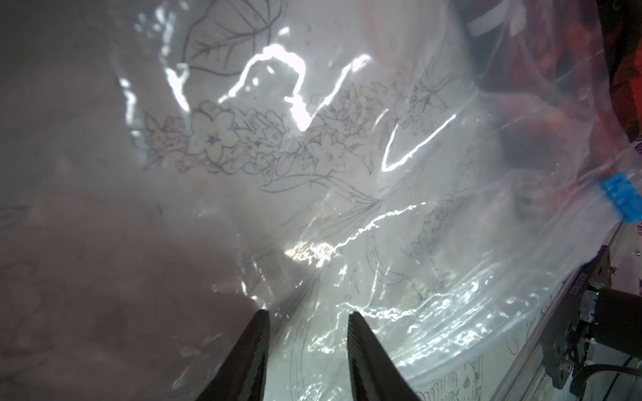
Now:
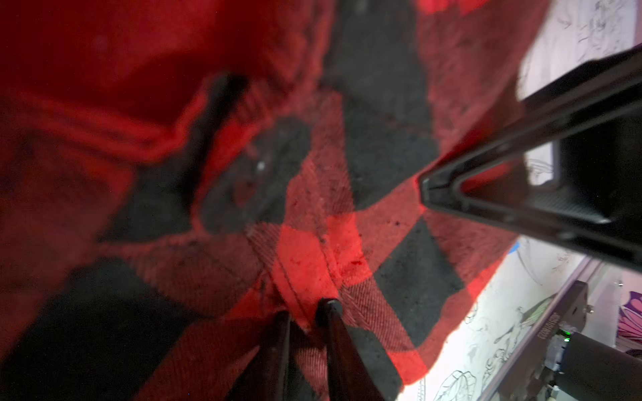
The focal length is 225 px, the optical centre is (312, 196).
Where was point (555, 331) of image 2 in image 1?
[585, 287]
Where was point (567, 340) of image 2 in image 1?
[597, 294]
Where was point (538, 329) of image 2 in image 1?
[569, 286]
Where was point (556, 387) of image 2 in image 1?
[592, 340]
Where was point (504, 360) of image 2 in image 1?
[542, 312]
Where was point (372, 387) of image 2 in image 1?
on the gripper
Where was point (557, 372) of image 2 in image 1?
[593, 323]
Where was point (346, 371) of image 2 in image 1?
on the gripper
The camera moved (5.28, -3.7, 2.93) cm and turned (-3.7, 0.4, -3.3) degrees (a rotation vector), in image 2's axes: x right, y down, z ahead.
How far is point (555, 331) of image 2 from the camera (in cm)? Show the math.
Match in image 1: (585, 287)
Lens distortion: small, but non-square pixels can throw off triangulation
Depth by eye ≈ 25.2 cm
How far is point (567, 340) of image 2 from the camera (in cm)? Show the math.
Match in image 1: (597, 294)
Lens distortion: small, but non-square pixels can throw off triangulation
Depth by eye ≈ 24.7 cm
